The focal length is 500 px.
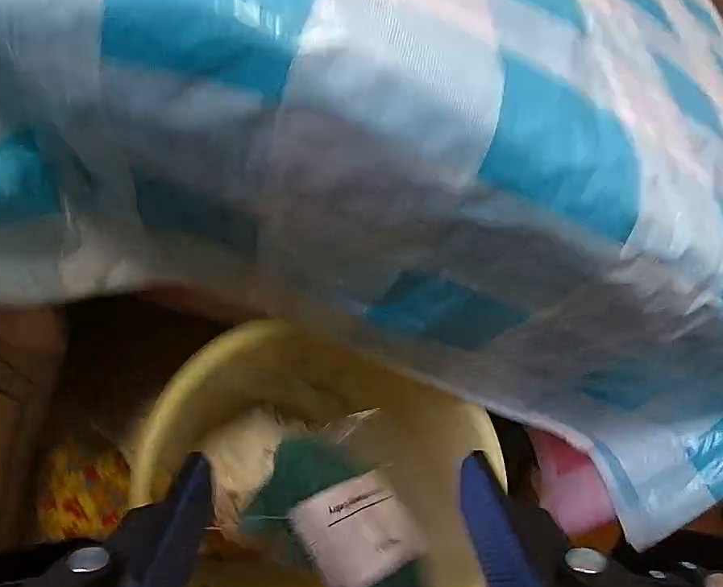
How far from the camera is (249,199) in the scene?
7.17 inches

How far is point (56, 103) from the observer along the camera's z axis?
0.148 m

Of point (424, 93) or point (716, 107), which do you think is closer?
point (424, 93)

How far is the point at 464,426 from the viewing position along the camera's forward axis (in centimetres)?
30.7

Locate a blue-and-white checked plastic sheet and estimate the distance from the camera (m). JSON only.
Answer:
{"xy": [336, 78], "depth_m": 0.126}

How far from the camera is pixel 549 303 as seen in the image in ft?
0.635

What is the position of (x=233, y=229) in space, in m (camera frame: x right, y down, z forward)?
(-0.054, -0.028, 0.207)

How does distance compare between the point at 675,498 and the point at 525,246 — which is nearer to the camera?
the point at 525,246

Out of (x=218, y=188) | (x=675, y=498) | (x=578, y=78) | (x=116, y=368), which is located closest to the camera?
(x=578, y=78)

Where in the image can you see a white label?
[357, 537]

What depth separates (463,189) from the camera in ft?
0.481

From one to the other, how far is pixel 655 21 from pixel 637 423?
0.261 m

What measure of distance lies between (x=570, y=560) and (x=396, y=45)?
0.136 metres

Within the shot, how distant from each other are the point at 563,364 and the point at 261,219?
0.539 feet

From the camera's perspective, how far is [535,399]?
0.288 meters

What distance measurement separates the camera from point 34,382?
322 millimetres

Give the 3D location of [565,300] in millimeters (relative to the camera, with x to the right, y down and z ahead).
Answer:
(82, 2, 188)

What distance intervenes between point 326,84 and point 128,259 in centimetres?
15.6

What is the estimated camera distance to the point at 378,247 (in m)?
0.190
